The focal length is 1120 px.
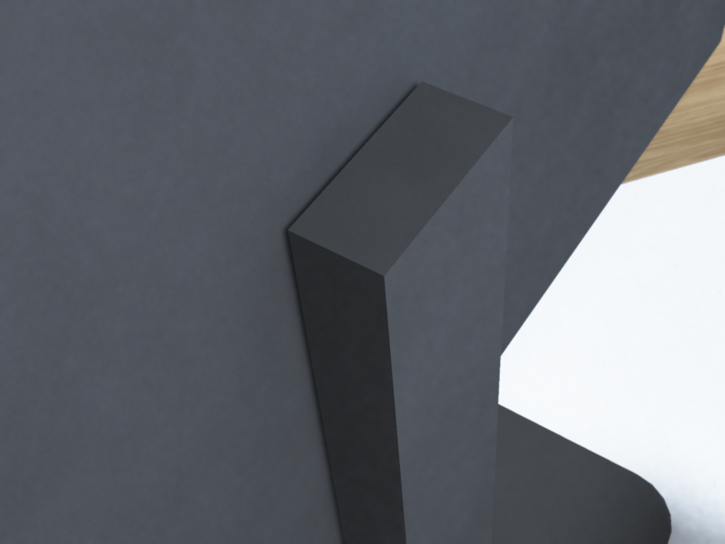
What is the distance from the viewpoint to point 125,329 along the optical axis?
0.681 ft

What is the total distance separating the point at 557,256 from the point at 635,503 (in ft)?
0.400

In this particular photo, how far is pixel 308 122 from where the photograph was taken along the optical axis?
0.234m

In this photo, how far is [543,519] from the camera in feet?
1.599

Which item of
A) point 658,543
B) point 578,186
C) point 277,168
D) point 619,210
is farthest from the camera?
point 619,210

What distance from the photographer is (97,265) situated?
0.630ft

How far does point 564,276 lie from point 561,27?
0.257 metres

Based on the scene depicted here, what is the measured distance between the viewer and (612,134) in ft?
1.457

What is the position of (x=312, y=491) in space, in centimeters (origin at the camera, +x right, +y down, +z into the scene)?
(-1.4, 6.4, 32.4)

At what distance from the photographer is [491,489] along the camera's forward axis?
39.8 cm

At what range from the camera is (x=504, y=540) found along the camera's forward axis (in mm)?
482

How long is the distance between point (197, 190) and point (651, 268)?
415mm

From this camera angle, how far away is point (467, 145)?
0.255m

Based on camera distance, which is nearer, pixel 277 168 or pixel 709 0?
pixel 277 168

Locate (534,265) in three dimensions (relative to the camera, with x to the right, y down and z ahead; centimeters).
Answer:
(6.5, -0.3, 42.5)

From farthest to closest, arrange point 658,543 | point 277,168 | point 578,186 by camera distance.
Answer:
point 658,543
point 578,186
point 277,168

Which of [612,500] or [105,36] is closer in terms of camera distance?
[105,36]

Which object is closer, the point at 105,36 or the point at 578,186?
the point at 105,36

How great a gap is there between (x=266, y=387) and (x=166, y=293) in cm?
6.1

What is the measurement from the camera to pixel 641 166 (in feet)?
5.218

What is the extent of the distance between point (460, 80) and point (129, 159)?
0.419ft

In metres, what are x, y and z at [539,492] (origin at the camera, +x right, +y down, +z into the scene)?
(0.078, 0.098, 0.495)

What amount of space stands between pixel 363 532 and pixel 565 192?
0.154m
